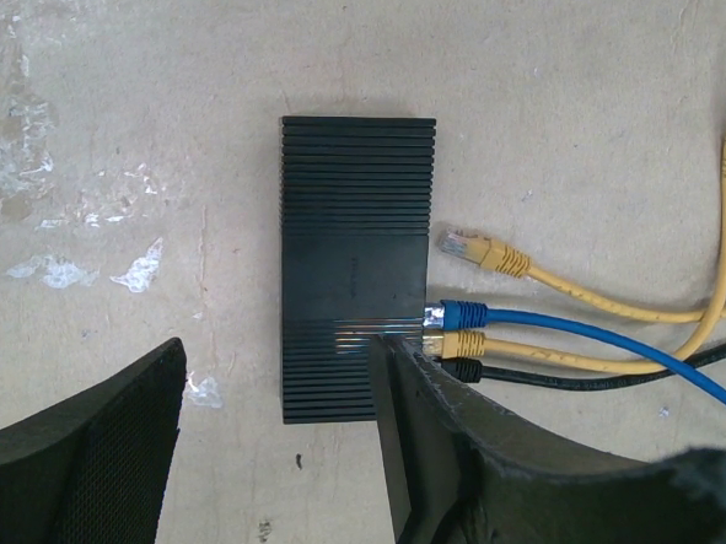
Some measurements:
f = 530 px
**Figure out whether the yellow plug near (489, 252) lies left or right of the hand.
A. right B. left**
A.

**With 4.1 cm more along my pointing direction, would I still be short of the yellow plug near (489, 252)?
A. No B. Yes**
B.

